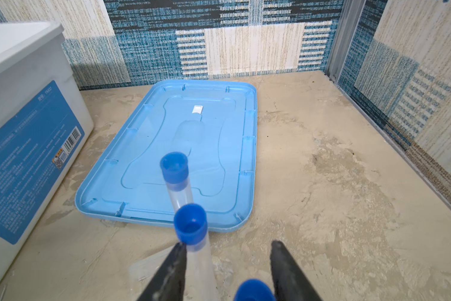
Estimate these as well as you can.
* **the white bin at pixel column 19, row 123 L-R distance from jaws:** 25 cm left
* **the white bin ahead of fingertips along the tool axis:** 17 cm
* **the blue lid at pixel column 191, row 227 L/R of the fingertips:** left
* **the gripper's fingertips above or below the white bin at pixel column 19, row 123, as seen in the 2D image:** below
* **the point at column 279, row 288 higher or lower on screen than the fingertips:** lower
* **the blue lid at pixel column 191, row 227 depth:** 9 cm
